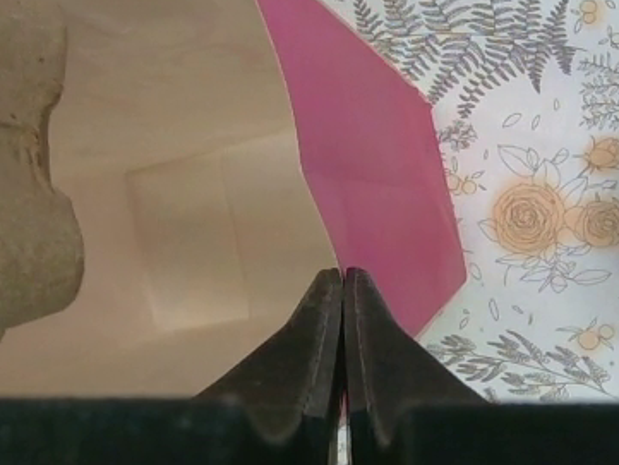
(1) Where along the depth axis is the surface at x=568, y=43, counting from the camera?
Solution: ~370 millimeters.
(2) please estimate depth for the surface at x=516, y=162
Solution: ~384 millimeters.
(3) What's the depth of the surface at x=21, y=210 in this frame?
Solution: ~108 millimeters.
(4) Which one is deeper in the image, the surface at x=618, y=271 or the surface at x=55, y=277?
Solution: The surface at x=618, y=271.
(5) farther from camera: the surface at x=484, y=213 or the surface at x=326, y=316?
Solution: The surface at x=484, y=213.
